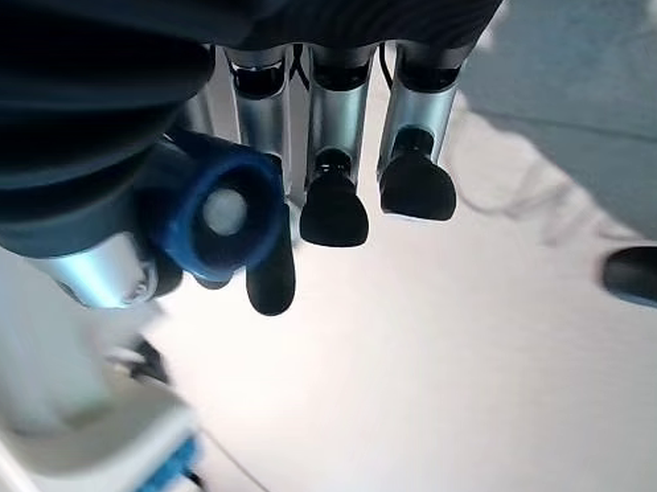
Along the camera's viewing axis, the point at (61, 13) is 4.2 cm out.
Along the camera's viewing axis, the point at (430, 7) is 9.5 cm out.
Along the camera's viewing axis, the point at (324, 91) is 13.4 cm out.
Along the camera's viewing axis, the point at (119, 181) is 6.3 cm out.
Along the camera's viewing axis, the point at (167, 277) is 9.6 cm out.
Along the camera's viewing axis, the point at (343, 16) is 8.9 cm out.
